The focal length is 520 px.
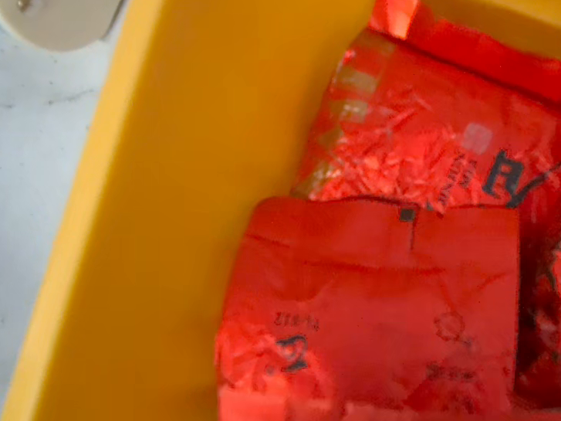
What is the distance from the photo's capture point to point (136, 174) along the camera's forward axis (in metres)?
0.088

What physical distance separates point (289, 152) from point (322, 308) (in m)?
0.035

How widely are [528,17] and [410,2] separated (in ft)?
0.104

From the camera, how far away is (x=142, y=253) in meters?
0.092

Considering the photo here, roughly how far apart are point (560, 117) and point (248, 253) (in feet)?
0.219

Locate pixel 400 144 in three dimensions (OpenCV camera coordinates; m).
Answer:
(0.025, -0.013, 0.106)

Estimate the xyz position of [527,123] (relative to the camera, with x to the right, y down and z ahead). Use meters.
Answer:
(0.050, -0.017, 0.098)

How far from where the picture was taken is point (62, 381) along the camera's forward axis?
0.286 feet

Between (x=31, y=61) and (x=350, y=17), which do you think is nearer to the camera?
(x=350, y=17)

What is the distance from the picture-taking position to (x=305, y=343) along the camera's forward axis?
0.089m

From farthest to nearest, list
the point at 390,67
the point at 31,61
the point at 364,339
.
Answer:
the point at 31,61 → the point at 390,67 → the point at 364,339

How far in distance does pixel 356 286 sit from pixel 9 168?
0.435 ft

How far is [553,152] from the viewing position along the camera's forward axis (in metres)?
0.095

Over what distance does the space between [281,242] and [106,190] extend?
0.099ft

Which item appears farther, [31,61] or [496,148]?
[31,61]

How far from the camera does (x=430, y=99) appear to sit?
105 millimetres

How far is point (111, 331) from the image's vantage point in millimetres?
91

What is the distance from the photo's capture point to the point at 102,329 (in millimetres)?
90

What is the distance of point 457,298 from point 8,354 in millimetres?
144

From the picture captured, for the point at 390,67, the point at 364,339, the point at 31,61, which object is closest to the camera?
the point at 364,339

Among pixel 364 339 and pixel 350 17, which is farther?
pixel 350 17

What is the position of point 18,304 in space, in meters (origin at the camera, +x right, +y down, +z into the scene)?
(-0.075, 0.027, 0.175)

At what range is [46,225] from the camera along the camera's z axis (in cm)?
17.4
